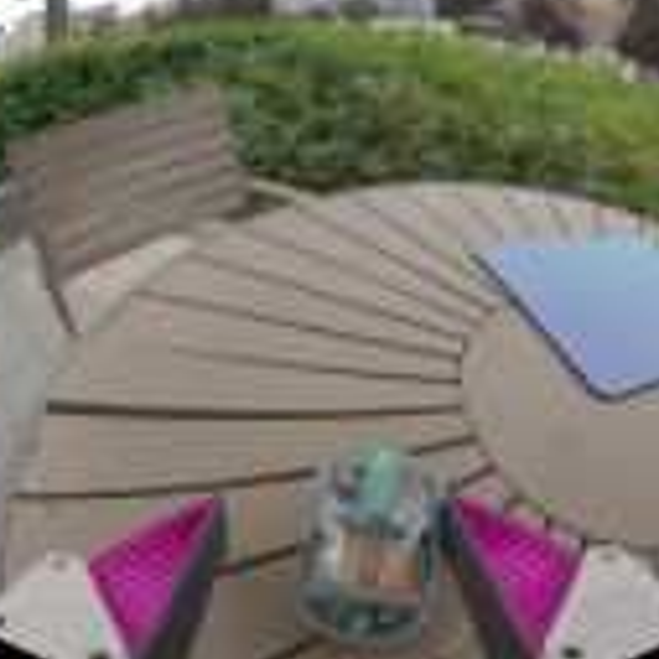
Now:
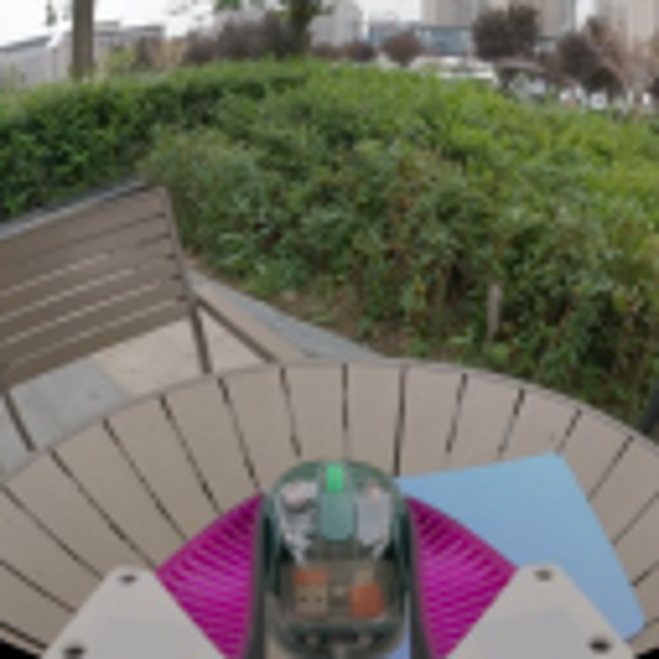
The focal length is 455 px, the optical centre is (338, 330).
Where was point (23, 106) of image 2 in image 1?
[7, 69]
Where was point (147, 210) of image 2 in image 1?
[199, 105]
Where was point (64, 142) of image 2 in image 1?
[49, 102]
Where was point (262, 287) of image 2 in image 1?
hidden
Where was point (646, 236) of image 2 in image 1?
[633, 151]
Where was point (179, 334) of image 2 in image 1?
hidden
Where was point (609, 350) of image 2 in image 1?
hidden
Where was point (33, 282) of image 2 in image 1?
[87, 172]
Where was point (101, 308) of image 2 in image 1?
[157, 197]
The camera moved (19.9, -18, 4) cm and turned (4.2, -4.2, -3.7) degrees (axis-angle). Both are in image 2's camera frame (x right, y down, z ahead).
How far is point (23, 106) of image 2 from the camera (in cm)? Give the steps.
Match in image 1: (7, 69)
Lens distortion: too large to triangulate
Depth ≈ 217.0 cm
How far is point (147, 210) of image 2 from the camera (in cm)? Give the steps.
Match in image 1: (199, 105)
Lens distortion: too large to triangulate
Depth ≈ 87.5 cm
